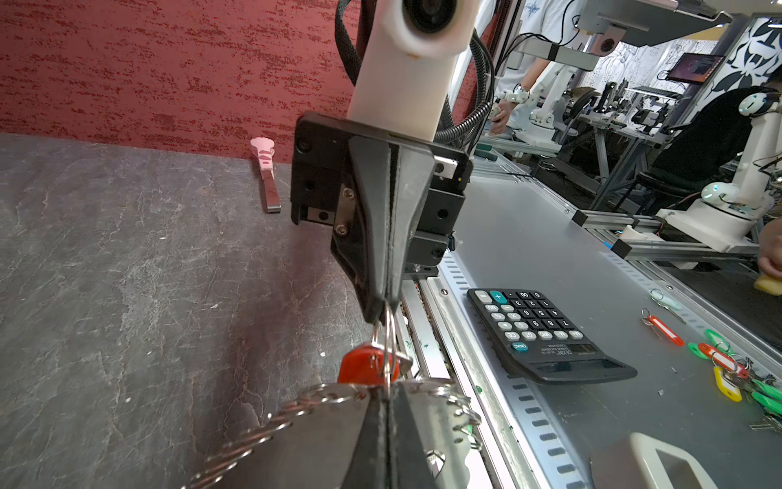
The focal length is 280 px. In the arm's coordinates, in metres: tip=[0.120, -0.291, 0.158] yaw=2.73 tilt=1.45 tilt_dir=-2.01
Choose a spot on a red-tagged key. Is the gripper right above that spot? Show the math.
Red-tagged key: at (362, 360)
Spot straight below the gripper: (385, 402)
Error right in the image: about -0.009 m
Error up in the image: about 0.007 m
Image right, in the arm's axes = (cos(yaw), sin(yaw)) = (cos(2.73), sin(2.73)) = (-0.916, 0.400)
Image up, in the arm's axes = (-sin(yaw), cos(yaw)) = (-0.400, -0.916)
Move = error right * image right + error up * image up = -0.009 * (-0.916, 0.400) + 0.007 * (-0.400, -0.916) = (0.005, -0.010) m
Target = tip + move = (0.120, -0.291) + (0.005, -0.010) = (0.125, -0.301) m
Distance to move = sqrt(0.005^2 + (-0.010)^2) = 0.011 m
Lined up (within 0.02 m)? 0.011 < 0.02, so yes
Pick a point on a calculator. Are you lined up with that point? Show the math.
Calculator: at (544, 350)
Spot straight below the gripper: (385, 402)
Error right in the image: about 0.189 m
Error up in the image: about 0.129 m
Image right, in the arm's axes = (cos(yaw), sin(yaw)) = (cos(2.73), sin(2.73)) = (-0.916, 0.400)
Image up, in the arm's axes = (-sin(yaw), cos(yaw)) = (-0.400, -0.916)
Move = error right * image right + error up * image up = 0.189 * (-0.916, 0.400) + 0.129 * (-0.400, -0.916) = (-0.225, -0.043) m
Target = tip + move = (0.120, -0.291) + (-0.225, -0.043) = (-0.105, -0.334) m
Distance to move = sqrt((-0.225)^2 + (-0.043)^2) = 0.229 m
Lined up (within 0.02 m)? 0.229 >= 0.02, so no
